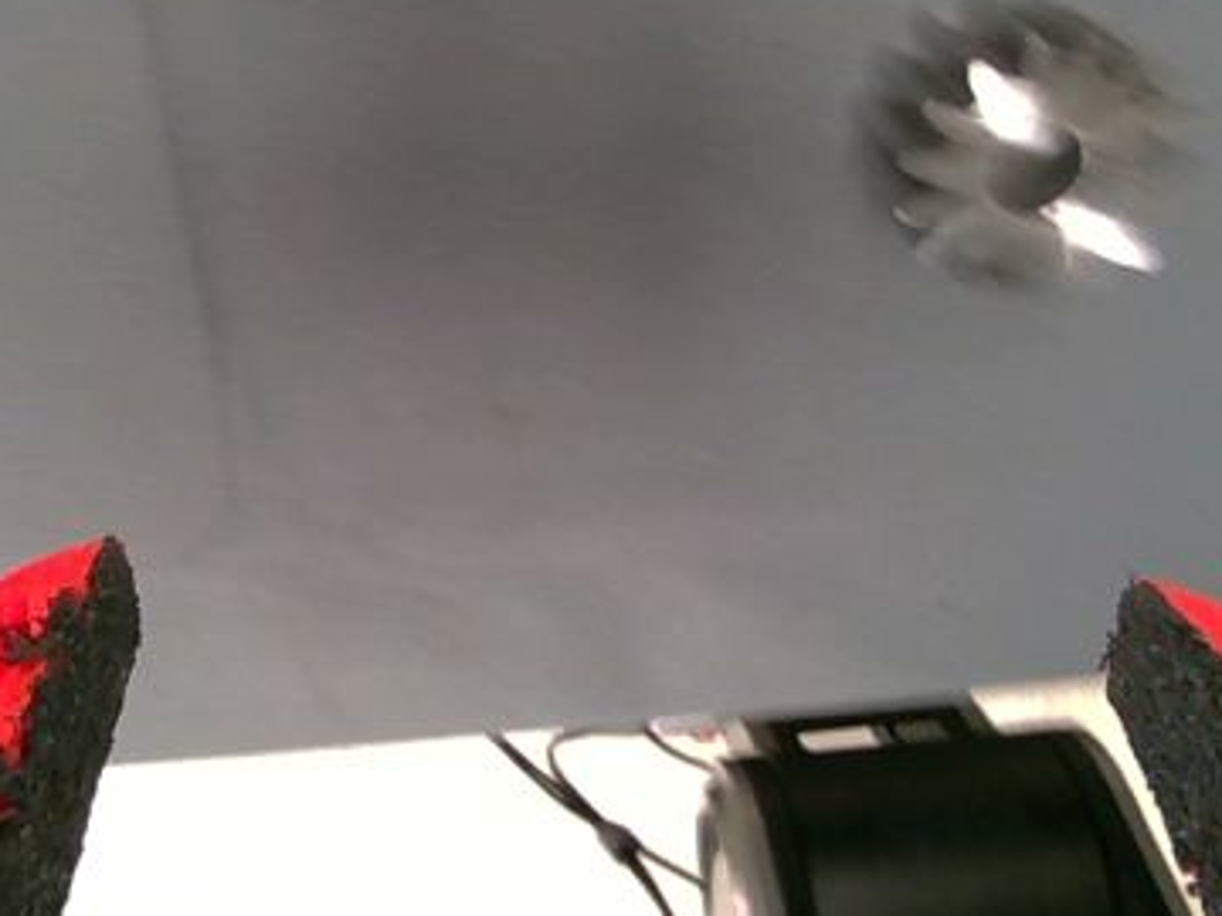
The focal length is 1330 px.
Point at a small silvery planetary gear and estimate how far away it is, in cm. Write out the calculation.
Location: (1030, 120)
Opposite edges: (887, 139), (1165, 139)
Size in pixels = 1165 - 887 = 278 px
Physical size: about 4.7 cm
Depth = focal length * physical size / size in pixels = 1330 * 4.7 / 278 = 22.5 cm
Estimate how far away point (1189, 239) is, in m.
0.226
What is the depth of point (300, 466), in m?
0.235
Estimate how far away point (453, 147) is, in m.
0.207
